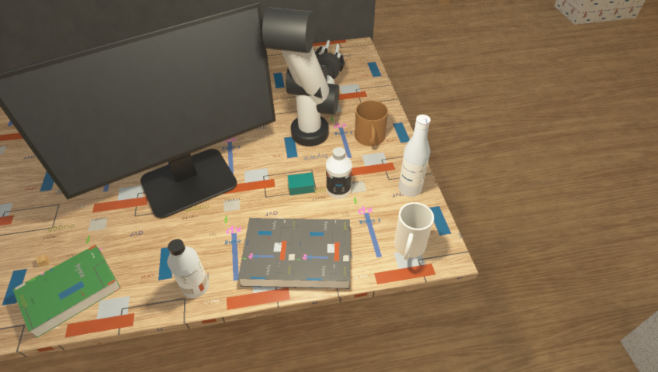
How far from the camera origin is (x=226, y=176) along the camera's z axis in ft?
3.823

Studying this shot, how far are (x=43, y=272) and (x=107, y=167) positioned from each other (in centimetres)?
27.6

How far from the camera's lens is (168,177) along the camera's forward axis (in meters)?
1.166

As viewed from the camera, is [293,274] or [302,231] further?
[302,231]

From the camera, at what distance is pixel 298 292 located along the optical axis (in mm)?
952

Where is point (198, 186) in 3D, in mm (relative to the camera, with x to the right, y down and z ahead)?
(-338, 1, 1143)

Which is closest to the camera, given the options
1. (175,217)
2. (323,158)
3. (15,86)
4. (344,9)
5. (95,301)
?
(15,86)

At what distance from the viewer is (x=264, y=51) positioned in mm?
1015

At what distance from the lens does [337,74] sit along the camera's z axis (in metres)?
1.309

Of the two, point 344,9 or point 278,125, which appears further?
point 344,9

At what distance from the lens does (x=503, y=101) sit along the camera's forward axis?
2612 mm

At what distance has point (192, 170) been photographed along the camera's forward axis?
115.1cm

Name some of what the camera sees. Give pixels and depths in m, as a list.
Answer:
- mug (371, 129): 1.181 m
- book (296, 253): 0.977 m
- monitor (147, 108): 0.957 m

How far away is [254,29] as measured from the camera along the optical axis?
96.4 cm

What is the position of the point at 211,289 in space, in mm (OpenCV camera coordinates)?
(-255, 225, 959)

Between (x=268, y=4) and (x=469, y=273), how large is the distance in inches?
42.18

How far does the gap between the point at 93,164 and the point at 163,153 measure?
0.494ft

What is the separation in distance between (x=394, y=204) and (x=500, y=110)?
173.4cm
